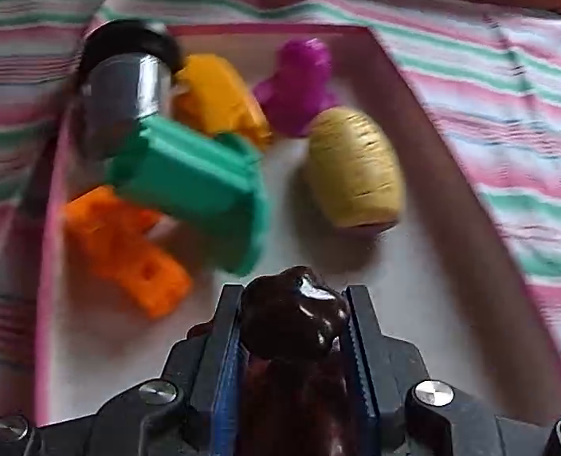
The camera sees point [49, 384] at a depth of 0.15 m.
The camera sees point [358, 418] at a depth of 0.08 m.
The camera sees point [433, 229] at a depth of 0.24 m.
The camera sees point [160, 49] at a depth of 0.24 m.
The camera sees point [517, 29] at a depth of 0.42 m.
